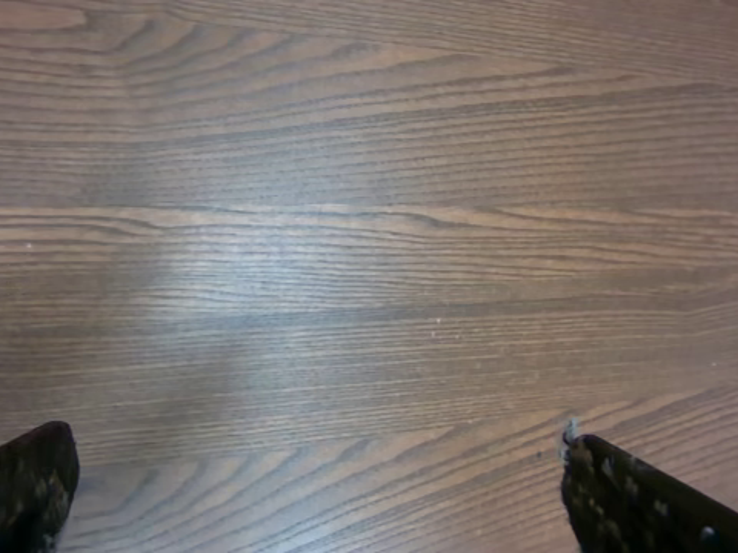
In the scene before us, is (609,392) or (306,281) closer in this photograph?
(306,281)

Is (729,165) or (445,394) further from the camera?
(729,165)

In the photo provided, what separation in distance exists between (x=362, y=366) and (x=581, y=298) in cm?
20.0

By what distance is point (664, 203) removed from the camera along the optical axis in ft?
1.528

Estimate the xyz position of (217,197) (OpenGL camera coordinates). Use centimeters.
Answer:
(-9.9, 5.1, -31.8)

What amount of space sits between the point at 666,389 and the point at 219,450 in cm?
38.4

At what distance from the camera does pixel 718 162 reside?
1.620 ft

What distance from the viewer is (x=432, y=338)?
0.373 m

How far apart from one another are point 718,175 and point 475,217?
0.270 meters

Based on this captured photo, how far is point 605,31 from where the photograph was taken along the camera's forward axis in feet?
1.474

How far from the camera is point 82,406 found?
0.284 meters

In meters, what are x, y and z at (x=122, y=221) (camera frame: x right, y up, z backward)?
(-0.152, 0.034, -0.296)

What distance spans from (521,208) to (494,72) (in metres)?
0.109

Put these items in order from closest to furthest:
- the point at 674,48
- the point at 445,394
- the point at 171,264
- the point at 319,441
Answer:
the point at 171,264, the point at 319,441, the point at 445,394, the point at 674,48

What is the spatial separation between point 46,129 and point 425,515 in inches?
14.16

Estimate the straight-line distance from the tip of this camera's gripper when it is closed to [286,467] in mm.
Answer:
256

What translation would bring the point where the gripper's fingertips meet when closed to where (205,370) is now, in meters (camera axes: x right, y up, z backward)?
(-0.096, -0.027, -0.217)

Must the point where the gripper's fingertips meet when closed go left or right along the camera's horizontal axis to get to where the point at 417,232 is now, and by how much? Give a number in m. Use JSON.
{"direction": "right", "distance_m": 0.044}

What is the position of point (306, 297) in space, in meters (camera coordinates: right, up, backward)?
(-0.043, -0.014, -0.338)

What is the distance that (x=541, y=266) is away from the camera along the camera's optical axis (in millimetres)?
413

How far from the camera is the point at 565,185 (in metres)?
0.425

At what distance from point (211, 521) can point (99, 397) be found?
10.6 centimetres

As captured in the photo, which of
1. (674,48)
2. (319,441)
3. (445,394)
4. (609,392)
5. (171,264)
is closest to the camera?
(171,264)

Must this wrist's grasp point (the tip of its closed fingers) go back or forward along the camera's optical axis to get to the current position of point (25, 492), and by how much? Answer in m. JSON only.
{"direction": "back", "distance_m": 0.020}

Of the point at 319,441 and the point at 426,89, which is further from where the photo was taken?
the point at 426,89

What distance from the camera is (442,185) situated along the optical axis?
1.252 feet

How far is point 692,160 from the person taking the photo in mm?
481
